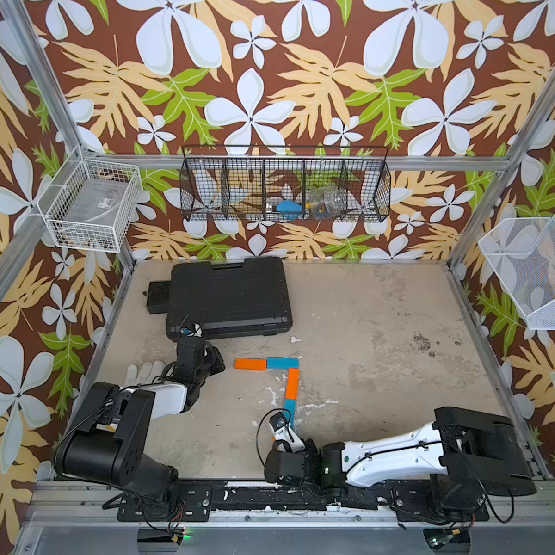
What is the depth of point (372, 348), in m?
1.02
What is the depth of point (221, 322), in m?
0.98
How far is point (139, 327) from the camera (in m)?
1.06
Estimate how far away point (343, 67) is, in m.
0.79
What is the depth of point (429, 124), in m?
0.89
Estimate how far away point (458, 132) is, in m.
0.91
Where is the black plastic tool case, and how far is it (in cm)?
(200, 301), 101.9 cm
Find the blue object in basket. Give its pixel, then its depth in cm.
(287, 208), 96.0 cm
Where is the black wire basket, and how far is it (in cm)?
(244, 183), 98.0 cm
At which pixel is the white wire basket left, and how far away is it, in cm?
(86, 205), 87.5 cm
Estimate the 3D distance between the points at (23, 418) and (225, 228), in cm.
75.7
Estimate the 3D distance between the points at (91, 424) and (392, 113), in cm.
93.7
